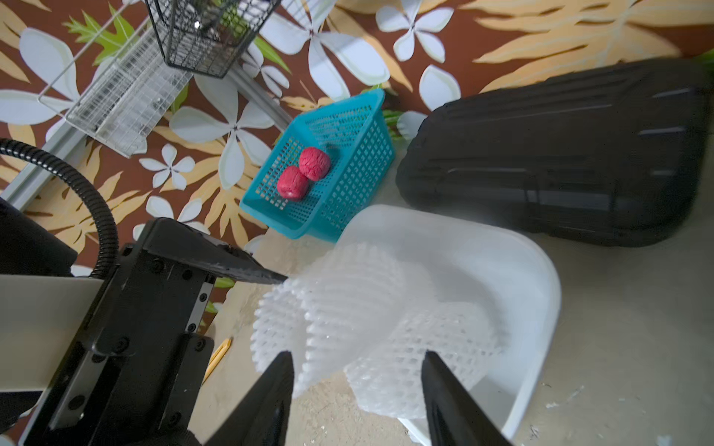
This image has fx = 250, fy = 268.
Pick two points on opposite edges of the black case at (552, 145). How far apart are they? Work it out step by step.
Actual size ≈ 14.7 cm
Opposite edges: (547, 233), (556, 77)
Apparent size = √((556 - 547)² + (233 - 77)²) = 156 px
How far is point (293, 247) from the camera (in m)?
0.552
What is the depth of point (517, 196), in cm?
21.7
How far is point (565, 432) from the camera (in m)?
0.180
